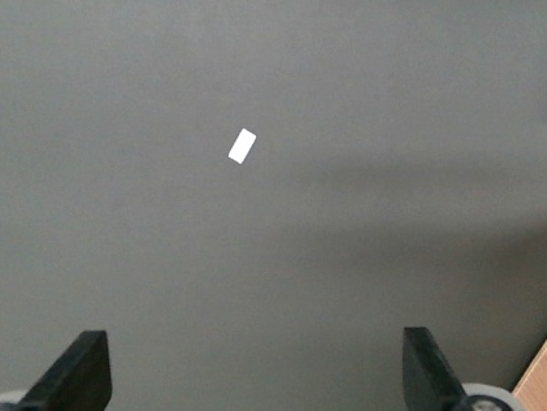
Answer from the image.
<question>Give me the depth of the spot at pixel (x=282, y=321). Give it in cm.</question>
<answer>63.6 cm</answer>
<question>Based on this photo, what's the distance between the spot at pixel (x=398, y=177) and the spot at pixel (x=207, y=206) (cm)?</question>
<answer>22.1 cm</answer>
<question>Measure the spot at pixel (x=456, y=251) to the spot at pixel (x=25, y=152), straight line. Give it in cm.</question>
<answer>51.1 cm</answer>
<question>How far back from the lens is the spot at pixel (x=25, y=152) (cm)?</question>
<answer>57.2 cm</answer>
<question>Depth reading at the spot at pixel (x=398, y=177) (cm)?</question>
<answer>56.7 cm</answer>
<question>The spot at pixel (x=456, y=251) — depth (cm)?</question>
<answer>59.8 cm</answer>
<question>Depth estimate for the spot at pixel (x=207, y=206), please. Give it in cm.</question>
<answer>58.7 cm</answer>
